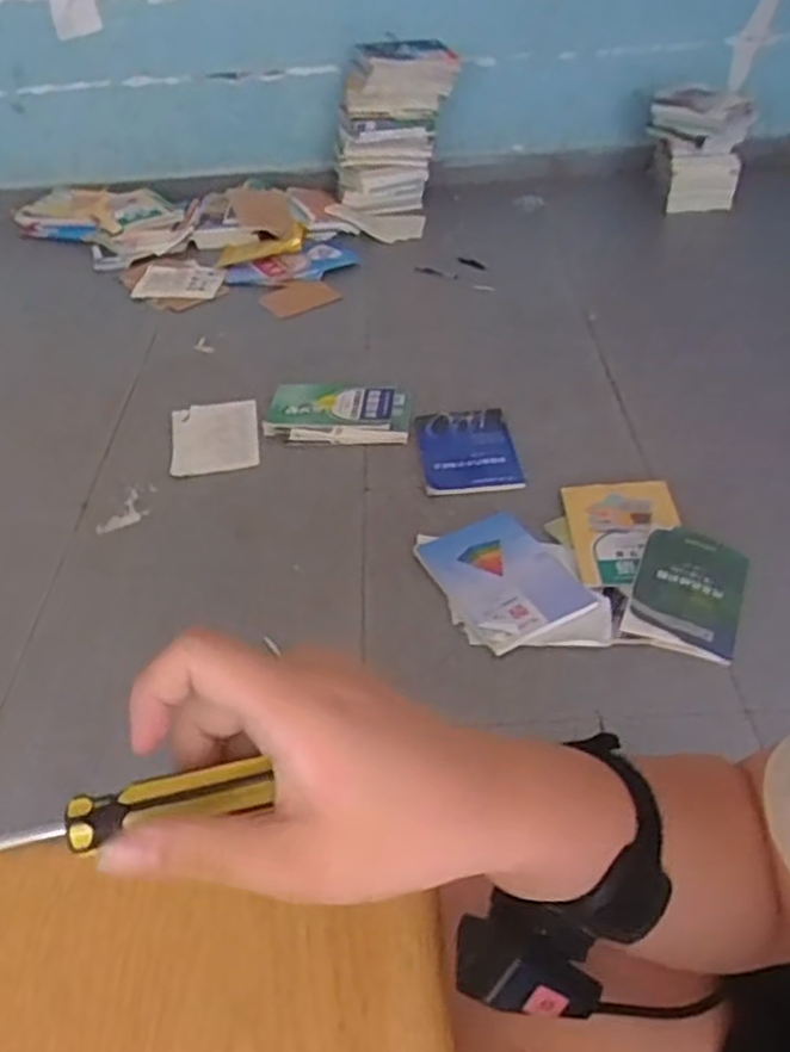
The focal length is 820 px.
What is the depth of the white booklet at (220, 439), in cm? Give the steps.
Edge pixels: (171, 439), (259, 439)
Physical span ≈ 19.4 cm
Apparent span = 259 - 171 = 88 px
Distance = focal length * physical span / apparent span = 820 * 19.4 / 88 = 180.8 cm
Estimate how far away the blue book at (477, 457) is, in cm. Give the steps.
Edge pixels: (418, 455), (518, 455)
Physical span ≈ 20.2 cm
Apparent span = 518 - 418 = 100 px
Distance = focal length * physical span / apparent span = 820 * 20.2 / 100 = 165.6 cm
